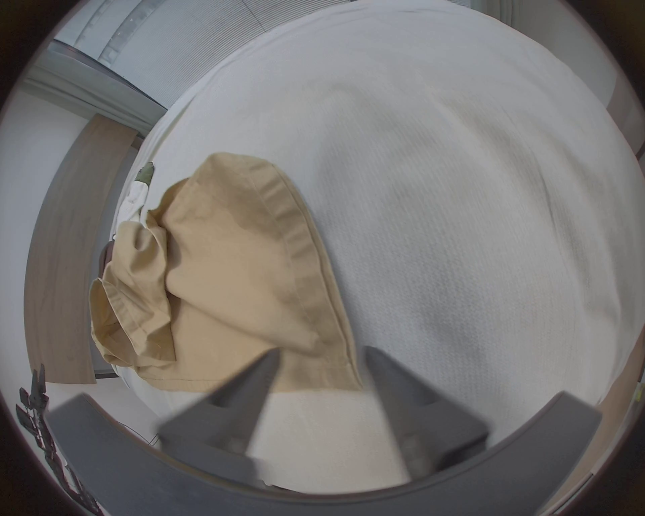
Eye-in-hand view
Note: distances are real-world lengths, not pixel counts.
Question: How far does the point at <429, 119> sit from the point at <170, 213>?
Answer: 28 centimeters

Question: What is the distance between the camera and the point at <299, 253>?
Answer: 11 centimeters

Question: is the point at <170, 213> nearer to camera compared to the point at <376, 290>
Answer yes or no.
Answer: no

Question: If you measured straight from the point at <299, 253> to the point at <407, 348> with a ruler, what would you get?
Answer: 9 centimeters

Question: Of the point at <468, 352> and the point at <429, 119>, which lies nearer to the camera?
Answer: the point at <468, 352>

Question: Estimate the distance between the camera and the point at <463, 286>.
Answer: 8 centimeters

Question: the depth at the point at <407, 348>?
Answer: 8 centimeters

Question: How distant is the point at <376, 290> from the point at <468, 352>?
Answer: 7 centimeters

